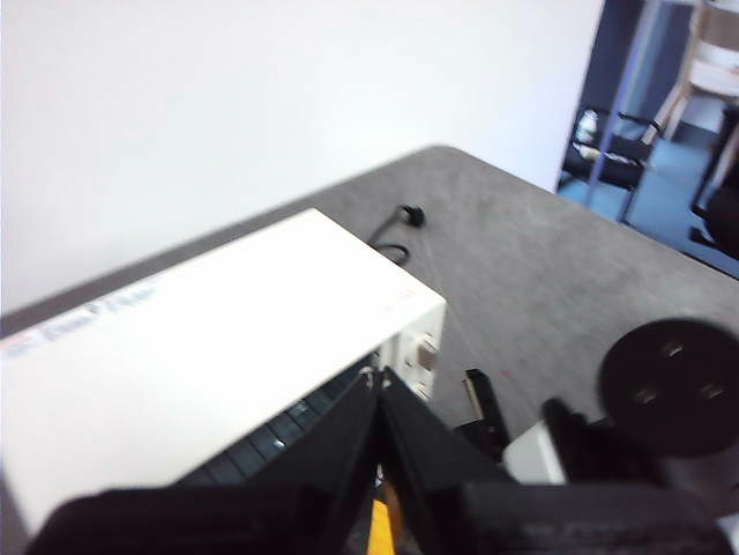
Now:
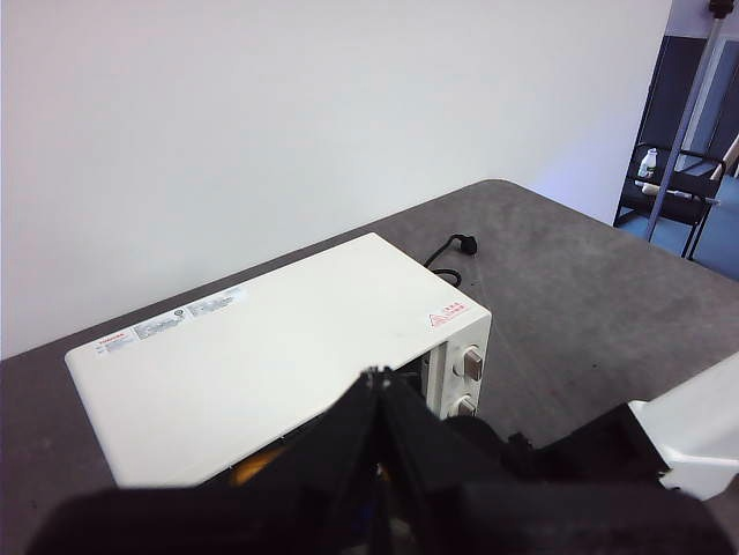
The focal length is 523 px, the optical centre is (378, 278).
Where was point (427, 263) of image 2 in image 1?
[373, 237]
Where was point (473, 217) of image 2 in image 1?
[420, 187]
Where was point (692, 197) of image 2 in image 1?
[627, 160]
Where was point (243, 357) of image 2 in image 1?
[169, 362]
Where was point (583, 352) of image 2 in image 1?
[533, 327]
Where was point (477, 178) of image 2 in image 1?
[422, 143]
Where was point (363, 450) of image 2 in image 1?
on the gripper
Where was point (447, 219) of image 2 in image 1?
[392, 188]
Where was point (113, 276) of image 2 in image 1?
[19, 260]
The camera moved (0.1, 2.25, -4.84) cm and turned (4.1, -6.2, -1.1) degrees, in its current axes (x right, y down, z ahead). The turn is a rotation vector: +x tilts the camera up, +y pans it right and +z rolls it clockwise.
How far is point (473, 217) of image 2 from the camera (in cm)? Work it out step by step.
In image 1: (420, 187)
Lens distortion: small
Corrected for the turn = (420, 187) rotated by (-4.1, 6.2, 1.1) degrees = (478, 225)
Parallax in y = 225 − 217 = 8 px, too small to triangulate
Estimated depth ≈ 109.6 cm
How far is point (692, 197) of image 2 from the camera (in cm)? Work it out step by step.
In image 1: (627, 160)
Lens distortion: small
Corrected for the turn = (627, 160) rotated by (-4.1, 6.2, 1.1) degrees = (698, 198)
Parallax in x = 698 − 692 = 6 px, too small to triangulate
Estimated depth ≈ 191.9 cm
